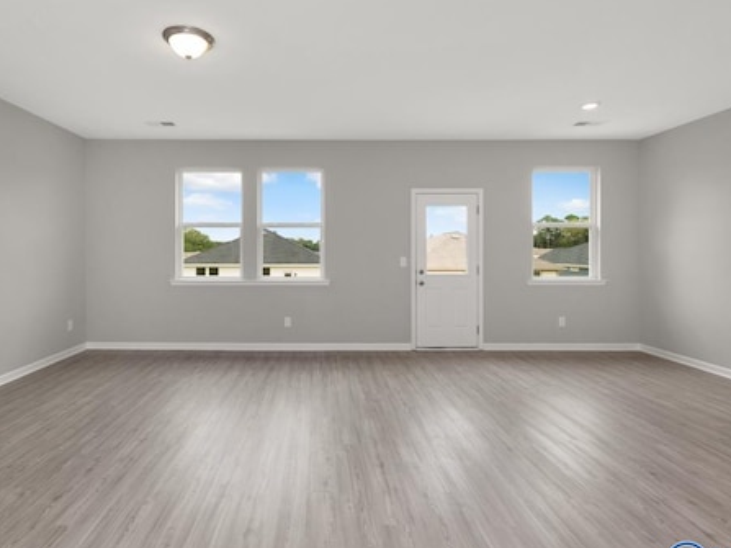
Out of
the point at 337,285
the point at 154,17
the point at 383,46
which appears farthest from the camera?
the point at 337,285

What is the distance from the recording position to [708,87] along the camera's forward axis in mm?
4124

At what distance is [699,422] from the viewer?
12.0 ft

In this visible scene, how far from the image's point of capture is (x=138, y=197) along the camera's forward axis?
510cm

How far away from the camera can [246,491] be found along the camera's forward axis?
2.27 meters

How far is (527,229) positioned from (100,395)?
214 inches

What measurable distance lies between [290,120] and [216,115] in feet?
2.67

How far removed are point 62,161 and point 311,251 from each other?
3306mm

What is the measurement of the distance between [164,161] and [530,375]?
16.9 ft

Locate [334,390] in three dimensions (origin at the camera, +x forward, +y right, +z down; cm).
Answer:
(402, -33, 111)

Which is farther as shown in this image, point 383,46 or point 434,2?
point 383,46

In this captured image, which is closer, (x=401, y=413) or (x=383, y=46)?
(x=383, y=46)

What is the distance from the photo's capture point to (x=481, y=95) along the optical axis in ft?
13.2

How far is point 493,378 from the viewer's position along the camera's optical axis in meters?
4.63

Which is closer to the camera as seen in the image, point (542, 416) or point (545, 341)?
point (542, 416)

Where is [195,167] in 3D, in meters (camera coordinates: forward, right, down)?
(5.21, -2.31, -1.44)

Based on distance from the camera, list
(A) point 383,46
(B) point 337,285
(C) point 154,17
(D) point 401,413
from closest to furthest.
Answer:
(C) point 154,17
(A) point 383,46
(D) point 401,413
(B) point 337,285

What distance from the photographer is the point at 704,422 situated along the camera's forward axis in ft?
12.0

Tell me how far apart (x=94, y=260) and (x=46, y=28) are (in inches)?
134

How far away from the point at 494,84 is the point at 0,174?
15.7ft

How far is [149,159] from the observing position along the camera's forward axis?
16.7ft

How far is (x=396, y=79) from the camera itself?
11.5 ft

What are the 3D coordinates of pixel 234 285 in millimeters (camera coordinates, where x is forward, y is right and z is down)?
(5365, -1792, 147)
